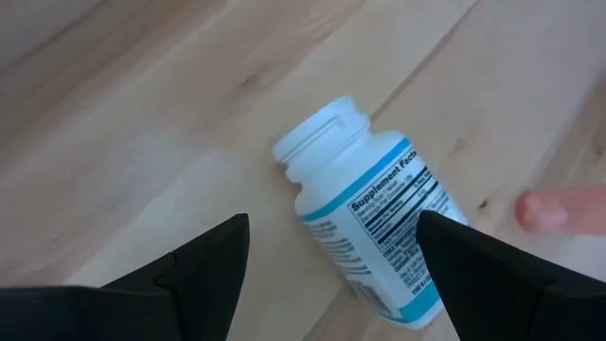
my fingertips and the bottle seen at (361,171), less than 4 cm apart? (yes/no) yes
